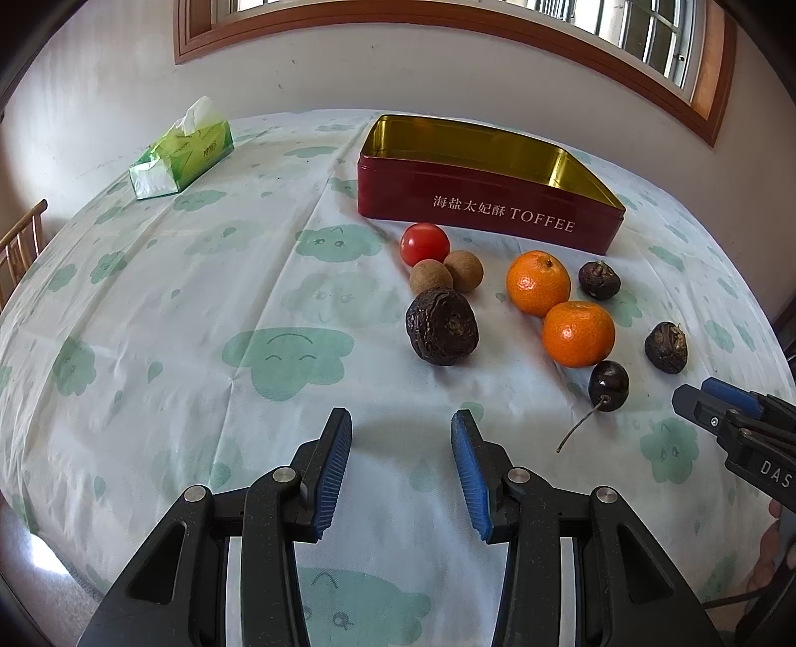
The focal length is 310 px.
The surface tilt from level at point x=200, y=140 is 53 degrees.
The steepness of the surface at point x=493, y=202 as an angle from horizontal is 89 degrees.
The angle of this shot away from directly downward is 39 degrees.
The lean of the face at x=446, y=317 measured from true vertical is 50 degrees.
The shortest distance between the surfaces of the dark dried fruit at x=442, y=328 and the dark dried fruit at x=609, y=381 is 65 mm.
